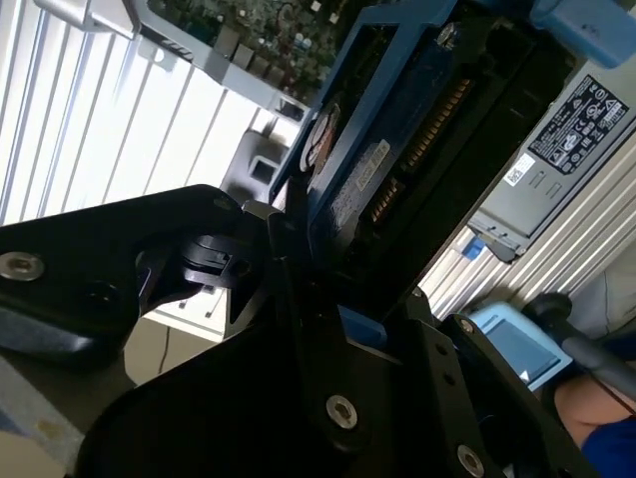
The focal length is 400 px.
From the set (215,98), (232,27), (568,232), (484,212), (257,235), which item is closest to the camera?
(257,235)

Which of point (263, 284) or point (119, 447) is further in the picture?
point (263, 284)

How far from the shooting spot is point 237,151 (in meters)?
0.454

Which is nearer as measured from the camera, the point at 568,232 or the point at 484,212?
the point at 484,212

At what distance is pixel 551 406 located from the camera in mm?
809

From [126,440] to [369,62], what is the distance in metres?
0.143

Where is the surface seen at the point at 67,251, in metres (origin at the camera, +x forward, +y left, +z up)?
(0.074, 0.047, -0.002)

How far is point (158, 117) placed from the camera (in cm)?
43.5

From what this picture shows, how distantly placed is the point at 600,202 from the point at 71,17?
0.614 meters

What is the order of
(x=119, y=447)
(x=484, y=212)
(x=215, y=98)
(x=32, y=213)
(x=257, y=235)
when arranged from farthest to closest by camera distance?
(x=32, y=213), (x=215, y=98), (x=484, y=212), (x=257, y=235), (x=119, y=447)

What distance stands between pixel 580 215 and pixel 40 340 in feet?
2.043

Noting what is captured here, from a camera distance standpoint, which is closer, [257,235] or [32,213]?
[257,235]

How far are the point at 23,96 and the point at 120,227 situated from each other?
1.489 feet

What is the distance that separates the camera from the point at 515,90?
87 mm

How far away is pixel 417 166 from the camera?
99 mm

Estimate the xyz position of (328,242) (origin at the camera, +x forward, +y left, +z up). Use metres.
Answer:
(0.121, -0.003, -0.001)

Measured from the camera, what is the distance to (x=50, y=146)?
1.455ft

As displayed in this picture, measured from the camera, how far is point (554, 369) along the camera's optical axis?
0.645 meters

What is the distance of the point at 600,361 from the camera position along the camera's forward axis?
1.830ft

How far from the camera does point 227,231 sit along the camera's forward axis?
0.343 feet

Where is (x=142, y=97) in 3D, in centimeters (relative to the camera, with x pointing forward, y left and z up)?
(42.4, 19.1, 15.3)

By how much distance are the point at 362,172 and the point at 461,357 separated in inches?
2.41

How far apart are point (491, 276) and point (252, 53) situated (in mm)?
438
